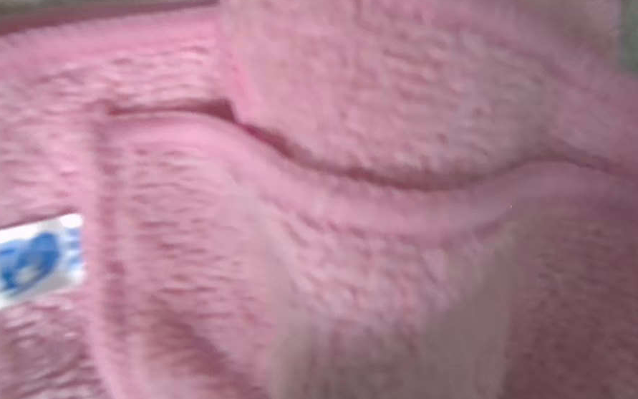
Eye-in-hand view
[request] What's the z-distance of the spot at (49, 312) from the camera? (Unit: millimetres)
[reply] 95
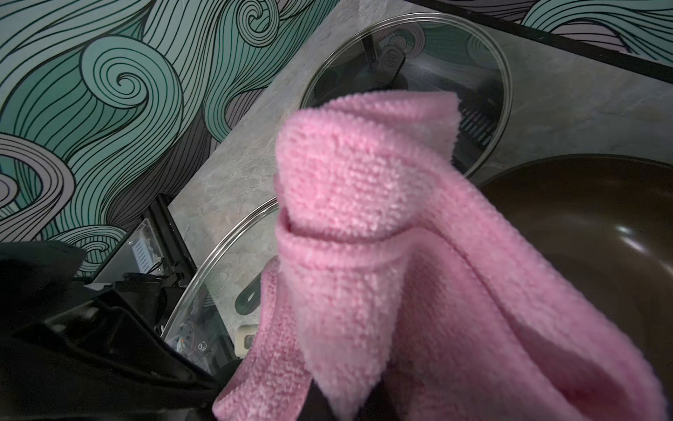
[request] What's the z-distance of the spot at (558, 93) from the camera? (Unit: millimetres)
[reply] 350
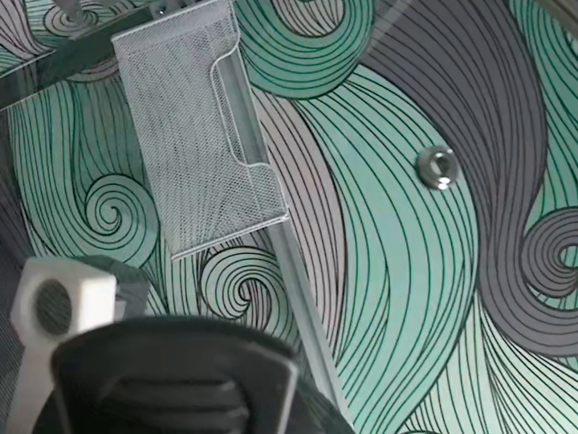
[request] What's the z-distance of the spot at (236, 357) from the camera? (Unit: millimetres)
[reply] 86
